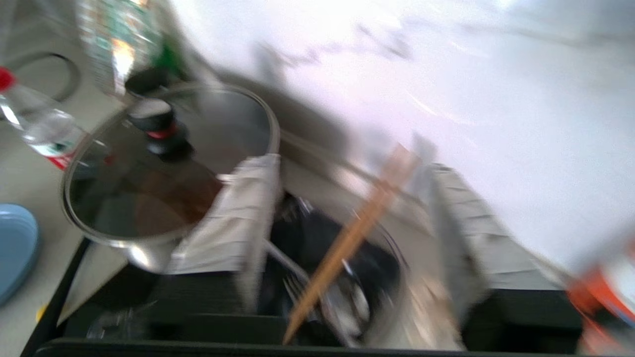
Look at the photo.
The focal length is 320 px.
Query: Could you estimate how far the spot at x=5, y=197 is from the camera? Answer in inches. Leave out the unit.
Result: 20.4
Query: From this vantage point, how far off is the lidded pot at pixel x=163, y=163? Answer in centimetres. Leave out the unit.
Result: 38.6
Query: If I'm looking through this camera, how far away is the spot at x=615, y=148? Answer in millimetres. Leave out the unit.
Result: 245
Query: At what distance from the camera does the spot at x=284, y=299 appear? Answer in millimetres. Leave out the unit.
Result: 364
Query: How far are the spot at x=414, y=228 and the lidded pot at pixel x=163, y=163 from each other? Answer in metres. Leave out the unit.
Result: 0.336
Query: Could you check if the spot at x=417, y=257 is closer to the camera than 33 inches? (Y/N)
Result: Y.
